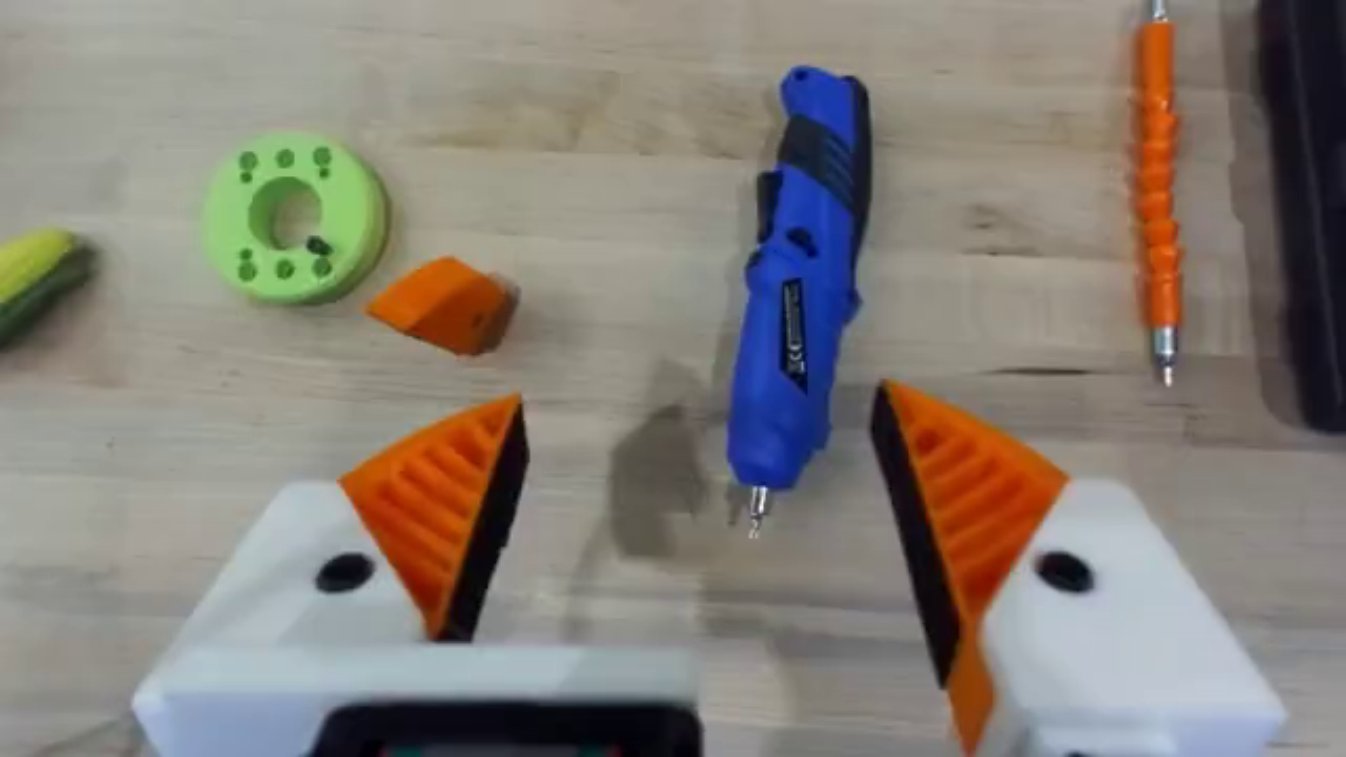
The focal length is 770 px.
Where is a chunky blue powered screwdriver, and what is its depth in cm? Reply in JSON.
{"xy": [814, 188], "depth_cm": 36.2}
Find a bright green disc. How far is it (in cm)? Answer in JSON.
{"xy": [301, 274], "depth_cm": 38.4}
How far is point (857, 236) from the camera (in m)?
0.367
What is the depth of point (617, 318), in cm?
39.7
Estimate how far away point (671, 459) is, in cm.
38.9
